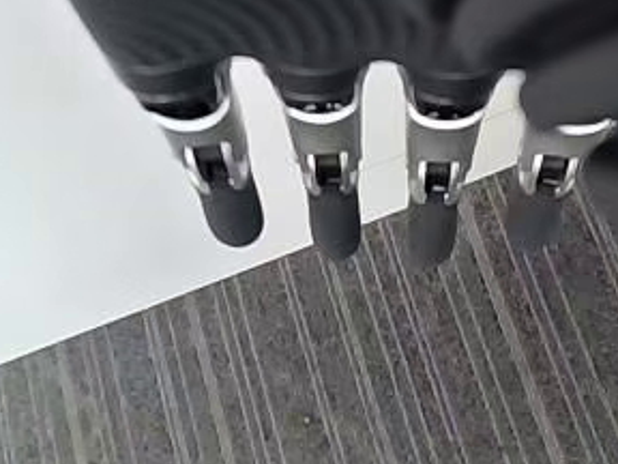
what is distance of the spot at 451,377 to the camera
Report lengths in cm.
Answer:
Roughly 61.2 cm.
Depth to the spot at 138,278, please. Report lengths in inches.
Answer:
29.7 in, roughly.
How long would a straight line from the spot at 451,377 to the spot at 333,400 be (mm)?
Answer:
My estimate is 120 mm.
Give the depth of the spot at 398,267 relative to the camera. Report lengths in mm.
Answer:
Estimated at 676 mm.
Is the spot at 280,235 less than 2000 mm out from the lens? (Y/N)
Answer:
Y
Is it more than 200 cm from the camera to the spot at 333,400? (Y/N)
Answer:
N
